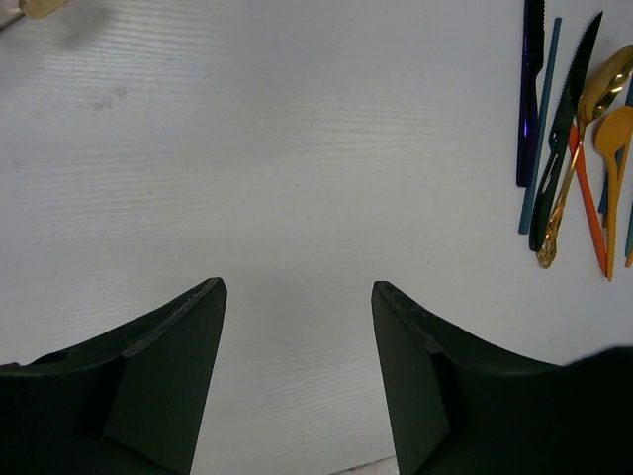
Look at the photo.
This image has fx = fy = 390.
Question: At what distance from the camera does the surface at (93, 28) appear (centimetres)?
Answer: About 22.8 centimetres

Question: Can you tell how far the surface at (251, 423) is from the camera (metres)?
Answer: About 0.316 metres

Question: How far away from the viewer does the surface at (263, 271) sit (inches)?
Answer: About 11.5 inches

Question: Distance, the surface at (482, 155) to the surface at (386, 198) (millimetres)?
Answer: About 97 millimetres

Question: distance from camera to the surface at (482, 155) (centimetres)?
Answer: About 33.0 centimetres

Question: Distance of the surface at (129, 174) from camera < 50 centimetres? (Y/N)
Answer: Y

